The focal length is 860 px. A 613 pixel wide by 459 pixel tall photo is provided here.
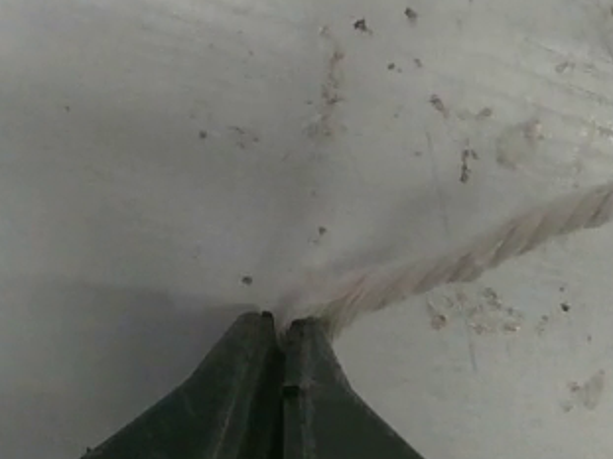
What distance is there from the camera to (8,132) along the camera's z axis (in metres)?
0.13

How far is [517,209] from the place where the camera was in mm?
163

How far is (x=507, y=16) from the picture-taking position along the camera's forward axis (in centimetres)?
15.4

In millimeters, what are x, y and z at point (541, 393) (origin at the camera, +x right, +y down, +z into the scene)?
(48, 34, 174)

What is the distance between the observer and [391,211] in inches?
6.11

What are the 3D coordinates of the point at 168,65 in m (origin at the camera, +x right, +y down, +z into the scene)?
(-0.022, -0.026, 0.138)

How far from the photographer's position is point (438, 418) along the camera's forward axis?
0.552ft

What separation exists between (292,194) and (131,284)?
32mm

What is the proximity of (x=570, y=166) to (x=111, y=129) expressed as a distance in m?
0.09

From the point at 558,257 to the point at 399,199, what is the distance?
0.122ft

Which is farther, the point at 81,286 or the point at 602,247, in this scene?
the point at 602,247

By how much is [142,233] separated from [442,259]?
5.6 centimetres

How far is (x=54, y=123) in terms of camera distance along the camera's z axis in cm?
13.4

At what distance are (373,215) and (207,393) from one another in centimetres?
6.0

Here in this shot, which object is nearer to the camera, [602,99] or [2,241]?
[2,241]

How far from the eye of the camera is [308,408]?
0.10m

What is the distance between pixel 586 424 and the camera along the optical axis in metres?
0.18

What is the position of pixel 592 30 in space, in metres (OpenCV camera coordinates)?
(0.054, -0.037, 0.160)

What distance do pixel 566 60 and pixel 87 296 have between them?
97 mm

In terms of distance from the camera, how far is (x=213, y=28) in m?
0.14
